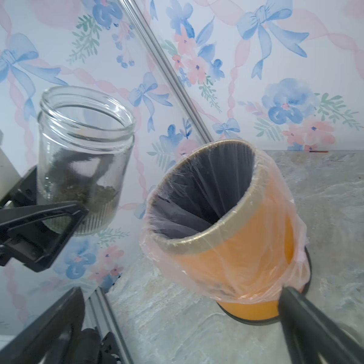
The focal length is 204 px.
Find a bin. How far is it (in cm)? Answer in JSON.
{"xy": [238, 261], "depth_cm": 28.9}
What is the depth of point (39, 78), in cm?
57.8
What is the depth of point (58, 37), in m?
0.597
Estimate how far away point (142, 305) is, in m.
0.588
